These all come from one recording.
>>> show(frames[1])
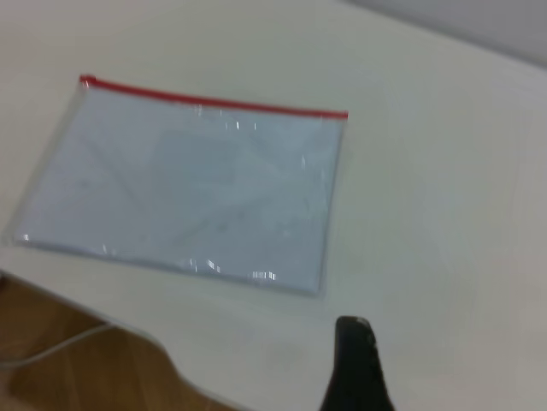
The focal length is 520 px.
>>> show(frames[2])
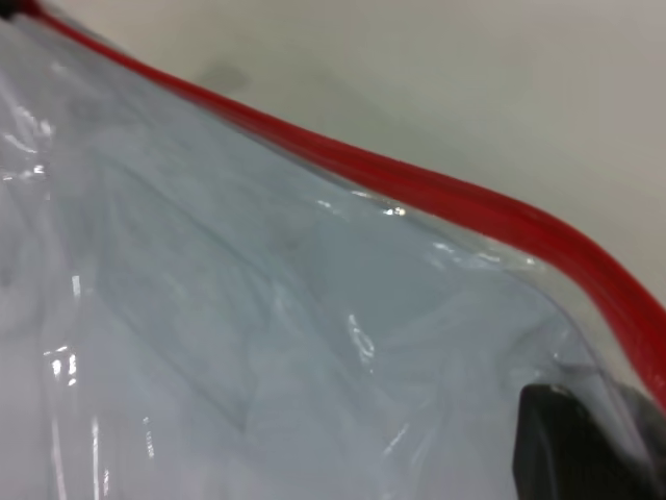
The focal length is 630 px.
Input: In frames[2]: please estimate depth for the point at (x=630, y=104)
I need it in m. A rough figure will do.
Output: 0.28 metres.
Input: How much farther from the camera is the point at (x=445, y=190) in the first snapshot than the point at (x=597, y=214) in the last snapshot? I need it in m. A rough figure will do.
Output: 0.32 metres.
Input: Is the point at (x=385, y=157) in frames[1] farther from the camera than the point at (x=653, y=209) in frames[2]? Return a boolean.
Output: True
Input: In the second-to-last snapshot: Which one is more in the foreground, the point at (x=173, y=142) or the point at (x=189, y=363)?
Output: The point at (x=189, y=363).
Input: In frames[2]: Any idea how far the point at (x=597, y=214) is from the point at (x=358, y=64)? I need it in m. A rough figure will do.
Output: 0.14 metres.
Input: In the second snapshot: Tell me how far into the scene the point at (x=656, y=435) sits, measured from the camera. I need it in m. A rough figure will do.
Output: 0.11 metres.
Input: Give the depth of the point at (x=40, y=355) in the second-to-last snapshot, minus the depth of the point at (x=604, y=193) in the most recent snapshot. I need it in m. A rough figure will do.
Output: 0.91 metres.
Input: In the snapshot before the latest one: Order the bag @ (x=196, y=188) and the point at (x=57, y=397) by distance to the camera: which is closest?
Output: The bag @ (x=196, y=188).
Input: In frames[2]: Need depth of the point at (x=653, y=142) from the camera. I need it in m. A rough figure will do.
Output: 0.27 metres.
